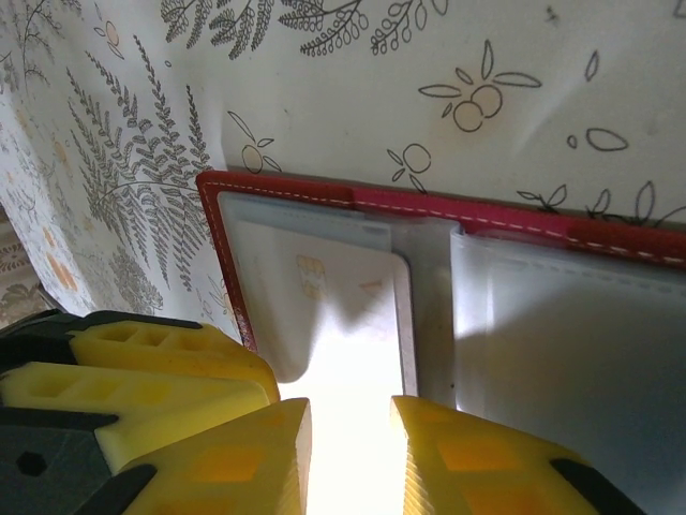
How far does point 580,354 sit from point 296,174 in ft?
0.233

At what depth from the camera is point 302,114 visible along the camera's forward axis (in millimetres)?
93

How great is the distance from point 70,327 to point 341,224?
10.0cm

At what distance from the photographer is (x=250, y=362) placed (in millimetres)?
127

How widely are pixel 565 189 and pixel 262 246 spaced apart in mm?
79

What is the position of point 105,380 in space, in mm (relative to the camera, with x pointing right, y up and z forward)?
(-61, -31, 105)

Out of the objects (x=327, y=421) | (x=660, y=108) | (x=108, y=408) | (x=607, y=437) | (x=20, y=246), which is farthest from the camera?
(x=20, y=246)

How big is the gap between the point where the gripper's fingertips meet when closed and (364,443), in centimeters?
4.3

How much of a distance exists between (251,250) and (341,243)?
0.038 meters

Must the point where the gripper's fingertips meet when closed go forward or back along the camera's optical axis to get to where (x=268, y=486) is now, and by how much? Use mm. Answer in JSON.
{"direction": "back", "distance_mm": 35}

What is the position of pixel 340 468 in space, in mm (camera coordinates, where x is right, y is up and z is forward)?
(-2, -76, 150)

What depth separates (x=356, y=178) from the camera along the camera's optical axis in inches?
3.54

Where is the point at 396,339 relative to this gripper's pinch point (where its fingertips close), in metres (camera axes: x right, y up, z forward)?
(0.010, 0.017, 0.004)

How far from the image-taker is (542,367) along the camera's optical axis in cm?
7.4

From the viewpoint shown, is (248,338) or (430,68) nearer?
(430,68)

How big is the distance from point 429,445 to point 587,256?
0.127 feet

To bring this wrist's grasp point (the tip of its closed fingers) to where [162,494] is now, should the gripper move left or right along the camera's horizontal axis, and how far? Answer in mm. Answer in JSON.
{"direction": "left", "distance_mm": 26}

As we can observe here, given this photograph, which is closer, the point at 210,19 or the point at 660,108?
the point at 660,108

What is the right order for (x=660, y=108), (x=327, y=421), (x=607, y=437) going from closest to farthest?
(x=660, y=108)
(x=607, y=437)
(x=327, y=421)

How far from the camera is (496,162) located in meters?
0.068

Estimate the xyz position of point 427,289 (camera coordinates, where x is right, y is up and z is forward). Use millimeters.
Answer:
(16, -6, 85)

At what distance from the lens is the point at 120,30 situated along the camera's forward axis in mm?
131

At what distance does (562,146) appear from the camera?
0.060m

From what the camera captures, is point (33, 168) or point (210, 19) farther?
point (33, 168)

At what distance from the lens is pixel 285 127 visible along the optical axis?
9.8cm

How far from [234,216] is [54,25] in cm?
12.5

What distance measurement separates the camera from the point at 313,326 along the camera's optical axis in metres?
0.118
